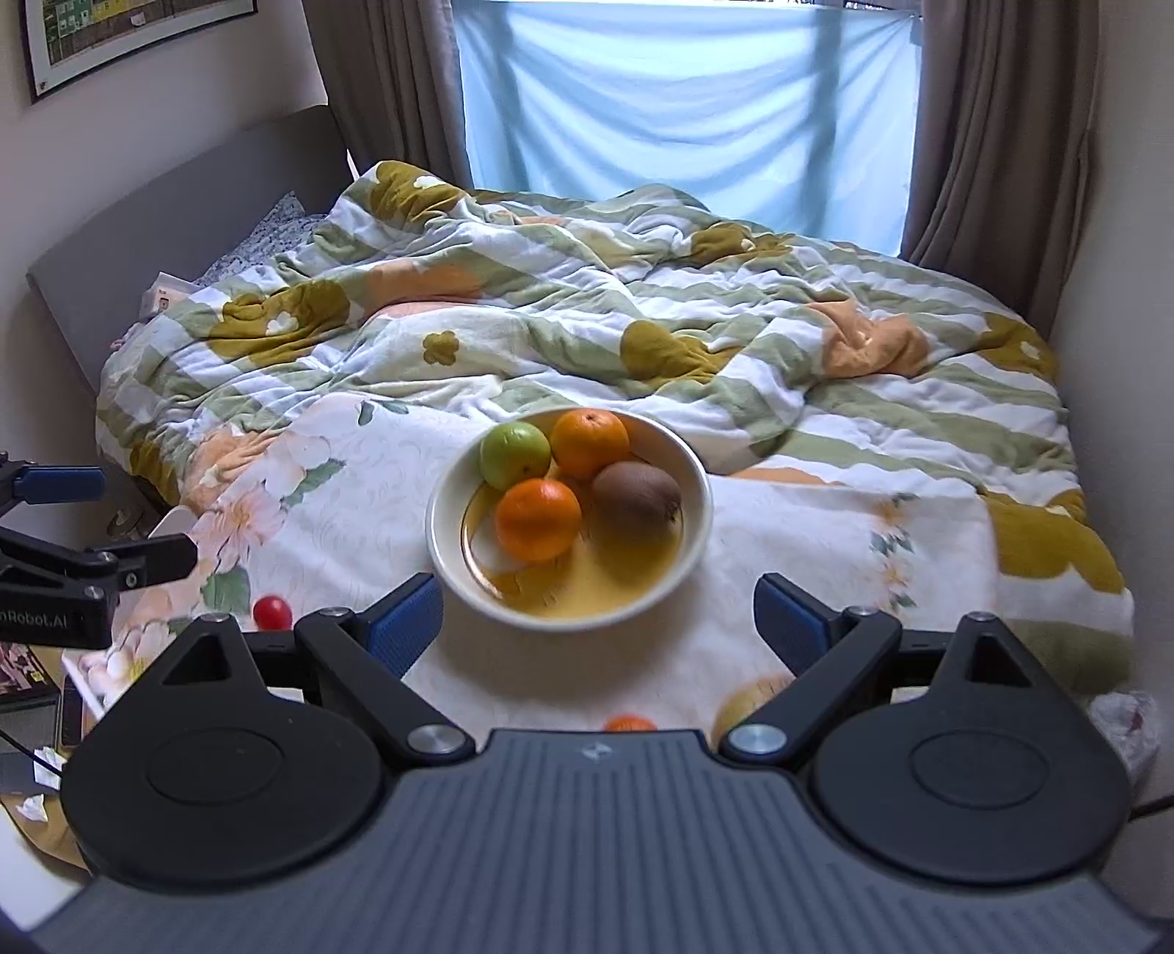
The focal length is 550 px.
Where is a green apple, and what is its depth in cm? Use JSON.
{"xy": [515, 452], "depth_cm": 38.1}
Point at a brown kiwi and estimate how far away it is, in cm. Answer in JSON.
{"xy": [637, 494], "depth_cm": 35.4}
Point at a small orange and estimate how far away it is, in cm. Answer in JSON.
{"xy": [540, 514], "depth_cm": 34.0}
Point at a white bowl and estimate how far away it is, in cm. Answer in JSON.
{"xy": [654, 442], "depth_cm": 41.0}
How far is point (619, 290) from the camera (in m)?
0.903
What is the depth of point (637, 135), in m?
1.328
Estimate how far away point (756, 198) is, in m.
1.325
